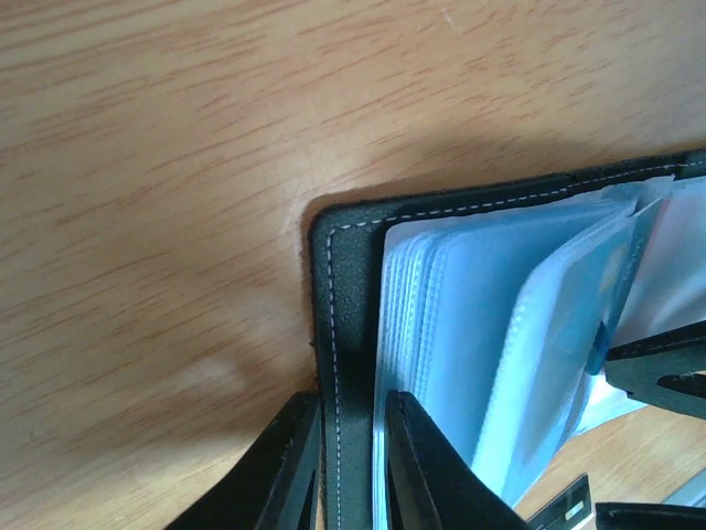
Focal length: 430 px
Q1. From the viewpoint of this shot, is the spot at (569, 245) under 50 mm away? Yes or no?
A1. no

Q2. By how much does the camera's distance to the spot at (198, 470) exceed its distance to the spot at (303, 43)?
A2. 27 mm

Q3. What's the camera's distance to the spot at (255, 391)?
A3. 88 mm

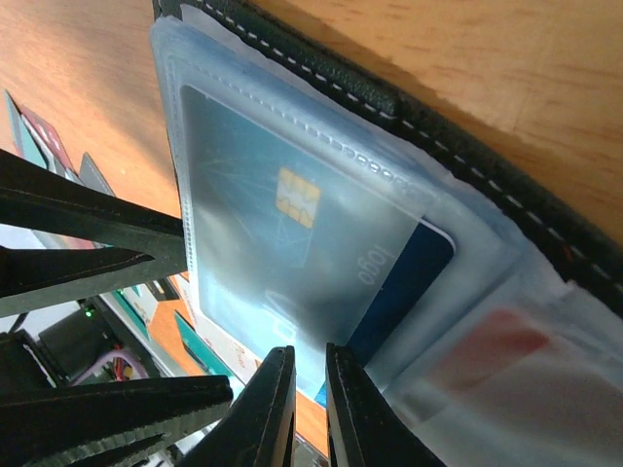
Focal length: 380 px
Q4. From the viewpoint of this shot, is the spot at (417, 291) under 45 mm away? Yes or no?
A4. no

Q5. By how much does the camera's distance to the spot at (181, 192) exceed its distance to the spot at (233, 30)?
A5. 27 mm

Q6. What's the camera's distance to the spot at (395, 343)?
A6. 75 mm

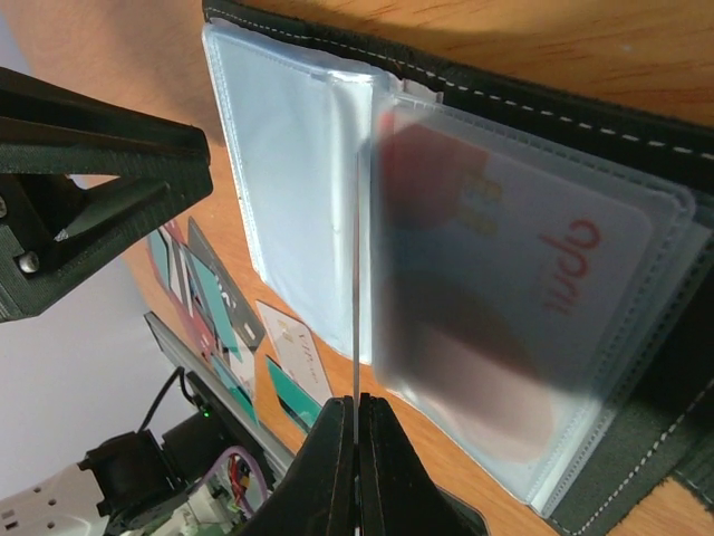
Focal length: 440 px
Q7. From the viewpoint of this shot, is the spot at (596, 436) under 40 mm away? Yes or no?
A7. no

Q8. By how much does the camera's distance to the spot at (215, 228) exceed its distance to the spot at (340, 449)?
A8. 163 mm

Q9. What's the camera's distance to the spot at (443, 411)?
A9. 122 mm

